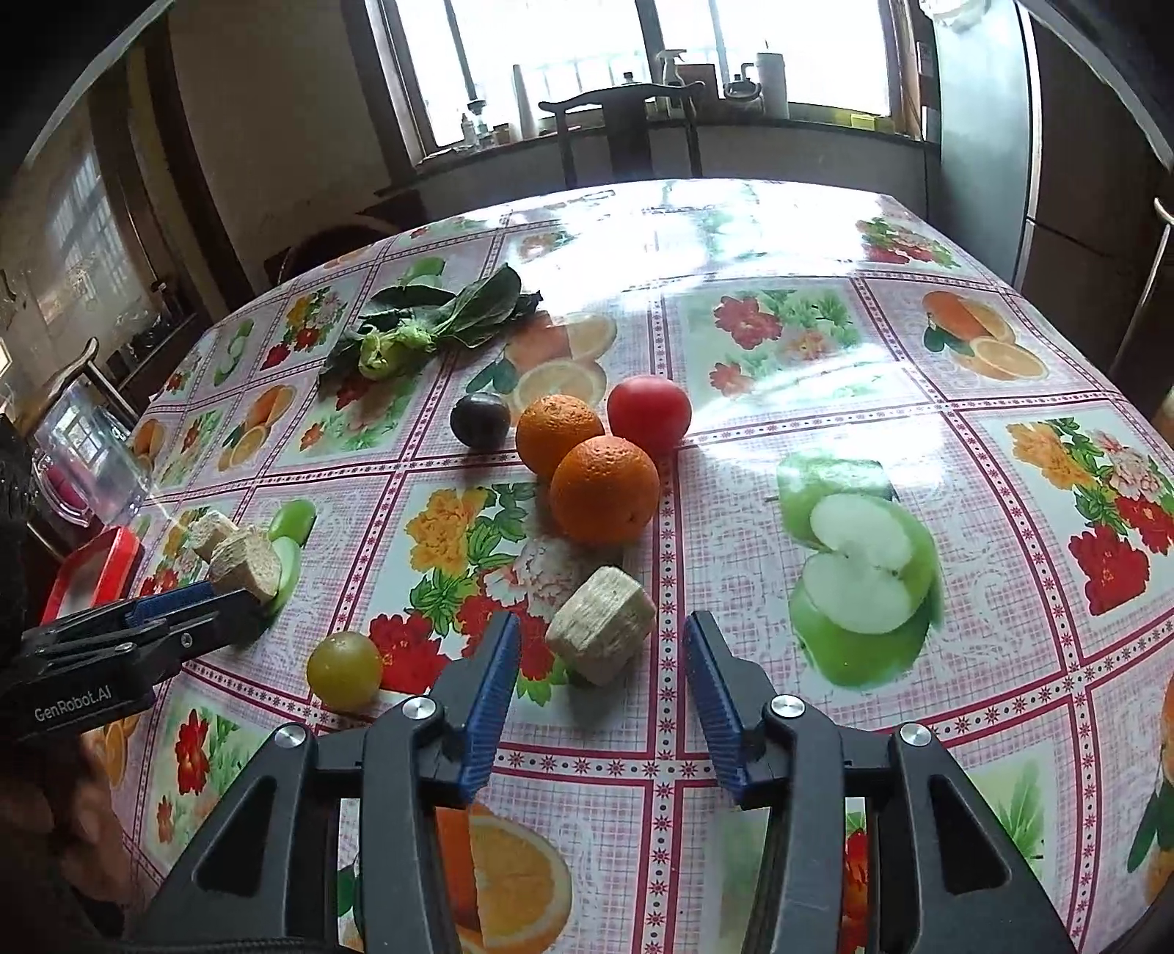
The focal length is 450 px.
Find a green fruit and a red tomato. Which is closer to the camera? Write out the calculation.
Green fruit: at (344, 667), depth: about 11.9 cm
Red tomato: at (650, 412), depth: about 16.6 cm
Depths: 11.9 < 16.6
Closer: green fruit
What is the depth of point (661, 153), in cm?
100.3
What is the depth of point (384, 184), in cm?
115.4
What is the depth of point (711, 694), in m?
0.09
